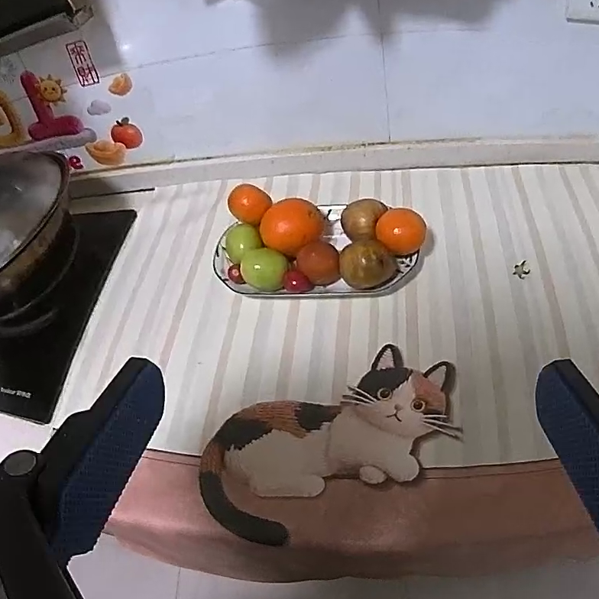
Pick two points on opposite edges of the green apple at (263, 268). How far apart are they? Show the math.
Real span ≈ 5.7 cm
Edge pixels: (240, 261), (284, 275)
Apparent span = √((284 − 240)² + (275 − 261)²) = 46 px
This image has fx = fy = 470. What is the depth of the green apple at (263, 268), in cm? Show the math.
Depth = focal length × real span / apparent span = 470 × 5.7 / 46 = 58.2 cm
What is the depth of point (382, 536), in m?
0.383
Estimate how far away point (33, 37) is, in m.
0.510
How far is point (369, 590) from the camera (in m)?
0.907
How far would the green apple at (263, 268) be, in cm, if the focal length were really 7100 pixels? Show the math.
Depth = focal length × real span / apparent span = 7100 × 5.7 / 46 = 879.8 cm
